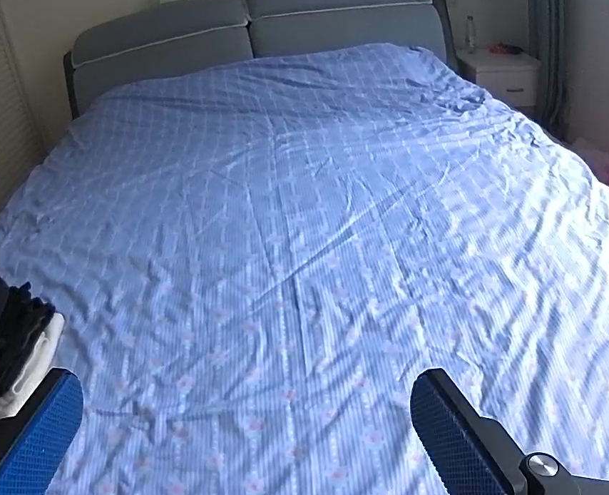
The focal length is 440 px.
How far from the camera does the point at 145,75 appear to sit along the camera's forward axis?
1.83 metres

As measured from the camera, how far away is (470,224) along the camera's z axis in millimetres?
834

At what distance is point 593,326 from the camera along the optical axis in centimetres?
59.2

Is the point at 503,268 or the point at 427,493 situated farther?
the point at 503,268

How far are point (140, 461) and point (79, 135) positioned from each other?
147.7 centimetres

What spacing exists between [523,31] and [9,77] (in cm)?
298.6

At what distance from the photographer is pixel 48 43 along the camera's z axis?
2.00 metres

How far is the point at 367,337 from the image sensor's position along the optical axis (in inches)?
25.61

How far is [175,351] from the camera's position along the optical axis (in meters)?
0.66

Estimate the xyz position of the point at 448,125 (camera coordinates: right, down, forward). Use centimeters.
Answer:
(42.5, -34.7, 120.4)

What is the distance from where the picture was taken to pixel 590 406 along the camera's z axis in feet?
1.60

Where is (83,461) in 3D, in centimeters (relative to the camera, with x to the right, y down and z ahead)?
(-29.9, 30.4, 50.7)

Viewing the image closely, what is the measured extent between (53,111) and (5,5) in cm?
75.3

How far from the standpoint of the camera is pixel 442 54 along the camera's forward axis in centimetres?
186.3

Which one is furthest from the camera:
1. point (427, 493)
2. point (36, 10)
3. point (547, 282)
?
point (36, 10)

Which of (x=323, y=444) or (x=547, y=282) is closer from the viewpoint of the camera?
(x=323, y=444)

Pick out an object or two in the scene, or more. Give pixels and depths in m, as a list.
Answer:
- blue patterned bedspread (312, 240): 0.848 m
- white nightstand (501, 72): 1.969 m

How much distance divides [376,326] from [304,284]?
153 mm
